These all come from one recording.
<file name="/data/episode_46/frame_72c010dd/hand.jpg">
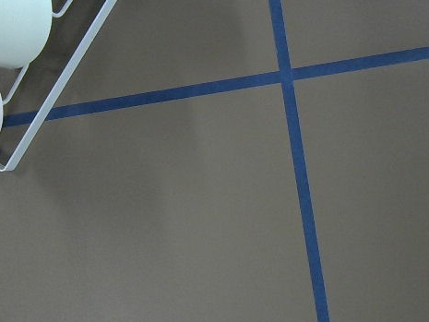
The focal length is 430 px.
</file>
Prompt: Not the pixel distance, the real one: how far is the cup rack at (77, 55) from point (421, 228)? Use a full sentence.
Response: A string stretched from the cup rack at (77, 55) to point (421, 228) would measure 31.8 centimeters.

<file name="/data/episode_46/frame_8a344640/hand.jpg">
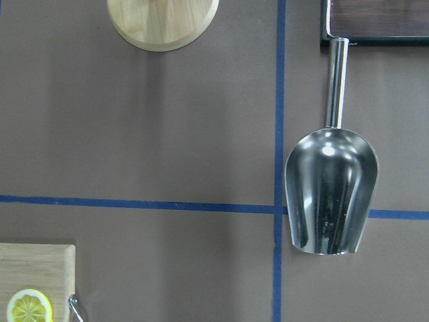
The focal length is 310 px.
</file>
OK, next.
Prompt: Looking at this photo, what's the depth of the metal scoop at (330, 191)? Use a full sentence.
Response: The camera sees the metal scoop at (330, 191) at a depth of 33.9 centimeters.

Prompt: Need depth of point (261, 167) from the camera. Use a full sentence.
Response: The z-distance from the camera to point (261, 167) is 38.6 centimeters.

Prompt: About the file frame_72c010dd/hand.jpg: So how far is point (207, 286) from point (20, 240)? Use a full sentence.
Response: The distance separating point (207, 286) and point (20, 240) is roughly 16.6 centimeters.

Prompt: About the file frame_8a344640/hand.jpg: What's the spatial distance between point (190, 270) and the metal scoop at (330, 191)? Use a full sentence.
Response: Taking depth into account, point (190, 270) and the metal scoop at (330, 191) are 19.4 centimeters apart.

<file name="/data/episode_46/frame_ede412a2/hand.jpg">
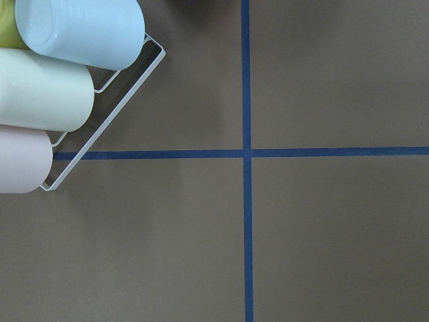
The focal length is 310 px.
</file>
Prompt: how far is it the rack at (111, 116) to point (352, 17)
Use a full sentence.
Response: The Euclidean distance from the rack at (111, 116) to point (352, 17) measures 31.3 centimeters.

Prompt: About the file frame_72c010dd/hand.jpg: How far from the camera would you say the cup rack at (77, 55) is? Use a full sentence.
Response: The cup rack at (77, 55) sits 36.3 centimeters from the camera.

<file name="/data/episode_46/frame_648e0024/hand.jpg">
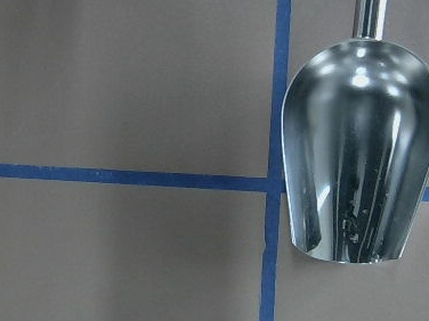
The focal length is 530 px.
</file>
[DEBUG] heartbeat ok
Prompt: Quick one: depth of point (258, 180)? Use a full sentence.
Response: The depth at point (258, 180) is 37.0 centimeters.

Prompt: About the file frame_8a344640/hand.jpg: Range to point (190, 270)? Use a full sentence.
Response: The estimated depth of point (190, 270) from the camera is 38.7 centimeters.

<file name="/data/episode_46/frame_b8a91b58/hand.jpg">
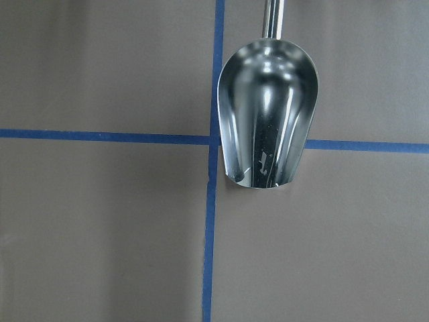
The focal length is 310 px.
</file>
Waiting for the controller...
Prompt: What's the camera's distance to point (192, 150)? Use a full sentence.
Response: In camera coordinates, point (192, 150) has a depth of 34.3 centimeters.

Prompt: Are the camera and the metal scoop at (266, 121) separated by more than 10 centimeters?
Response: Yep

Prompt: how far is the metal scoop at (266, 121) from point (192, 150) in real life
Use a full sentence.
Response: From point (192, 150) to the metal scoop at (266, 121) it is 8.8 centimeters.

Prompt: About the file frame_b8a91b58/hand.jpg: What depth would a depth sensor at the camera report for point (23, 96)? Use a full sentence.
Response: In camera coordinates, point (23, 96) has a depth of 35.1 centimeters.

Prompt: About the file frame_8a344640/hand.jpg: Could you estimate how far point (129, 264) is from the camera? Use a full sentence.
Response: Point (129, 264) sits 39.7 centimeters from the camera.

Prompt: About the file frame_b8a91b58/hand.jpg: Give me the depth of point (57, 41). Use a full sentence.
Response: The range from the camera to point (57, 41) is 35.2 centimeters.

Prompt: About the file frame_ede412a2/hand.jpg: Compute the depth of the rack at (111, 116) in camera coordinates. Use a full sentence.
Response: The range from the camera to the rack at (111, 116) is 38.5 centimeters.

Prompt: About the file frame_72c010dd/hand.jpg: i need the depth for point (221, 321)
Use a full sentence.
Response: In camera coordinates, point (221, 321) has a depth of 36.2 centimeters.

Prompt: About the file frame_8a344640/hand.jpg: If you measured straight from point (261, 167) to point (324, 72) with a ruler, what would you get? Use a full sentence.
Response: The distance separating point (261, 167) and point (324, 72) is roughly 14.2 centimeters.

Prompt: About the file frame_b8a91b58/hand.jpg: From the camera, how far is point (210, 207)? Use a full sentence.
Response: The camera's distance to point (210, 207) comes out to 34.0 centimeters.

